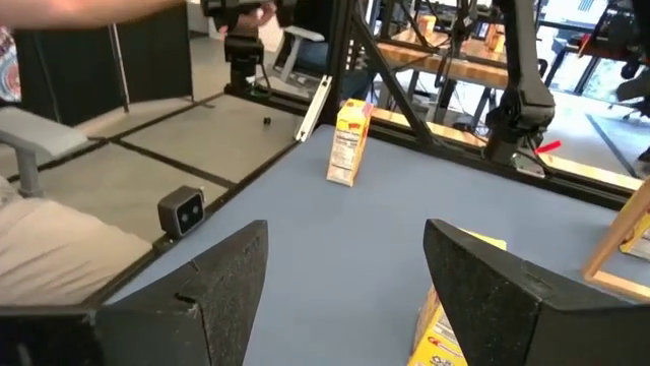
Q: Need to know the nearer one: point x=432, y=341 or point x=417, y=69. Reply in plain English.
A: It's point x=432, y=341.
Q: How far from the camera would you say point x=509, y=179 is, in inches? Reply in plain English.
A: I'd say 25.0 inches.
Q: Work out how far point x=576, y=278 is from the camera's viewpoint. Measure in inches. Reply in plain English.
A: 17.0 inches or so.
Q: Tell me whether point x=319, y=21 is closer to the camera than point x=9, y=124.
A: Nope.
